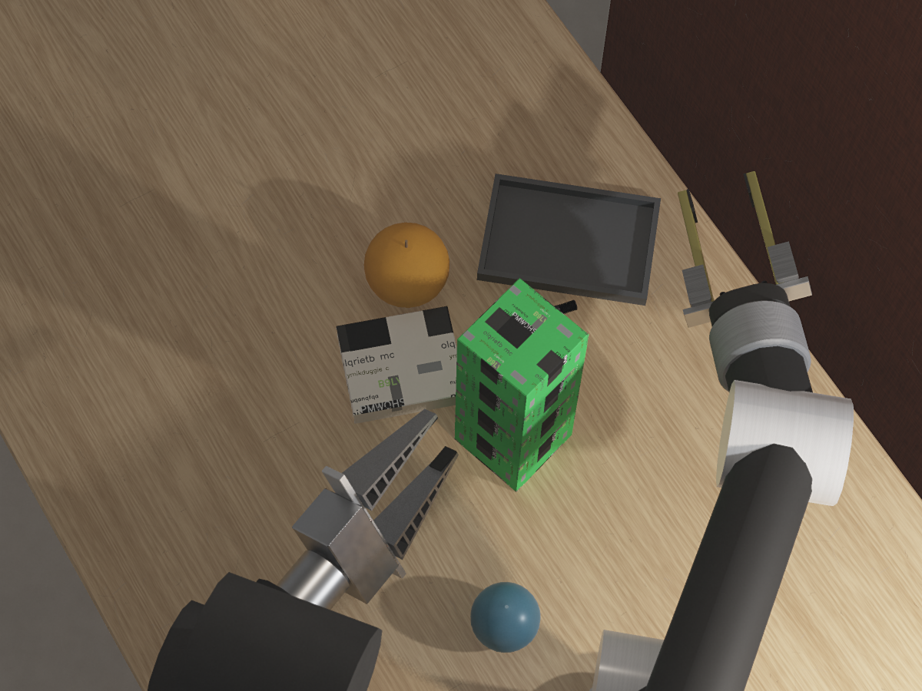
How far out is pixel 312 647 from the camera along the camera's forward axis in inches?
45.23

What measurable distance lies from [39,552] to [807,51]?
118.8cm

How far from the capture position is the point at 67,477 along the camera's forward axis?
1.640 m

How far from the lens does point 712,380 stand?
1685 millimetres

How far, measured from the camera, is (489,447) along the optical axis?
1.606m

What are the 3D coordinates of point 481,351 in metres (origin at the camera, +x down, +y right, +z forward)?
(0.004, 0.015, 1.469)

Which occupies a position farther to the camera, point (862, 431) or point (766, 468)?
point (862, 431)

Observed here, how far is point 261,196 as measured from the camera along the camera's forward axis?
69.15 inches

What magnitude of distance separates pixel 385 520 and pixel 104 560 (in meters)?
0.256

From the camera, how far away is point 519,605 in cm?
154.1

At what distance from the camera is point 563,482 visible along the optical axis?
64.71 inches

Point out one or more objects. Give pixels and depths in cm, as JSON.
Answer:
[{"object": "ball", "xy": [505, 617], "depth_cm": 153.6}, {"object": "tray", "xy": [569, 239], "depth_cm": 173.8}]

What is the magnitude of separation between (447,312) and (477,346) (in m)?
0.219

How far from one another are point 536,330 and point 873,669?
405 mm

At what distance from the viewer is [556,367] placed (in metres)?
1.466

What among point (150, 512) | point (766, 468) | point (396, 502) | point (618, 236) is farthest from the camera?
point (618, 236)

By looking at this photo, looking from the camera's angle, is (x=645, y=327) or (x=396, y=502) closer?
(x=396, y=502)

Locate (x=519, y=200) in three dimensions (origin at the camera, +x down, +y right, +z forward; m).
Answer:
(-0.131, 0.053, 1.754)
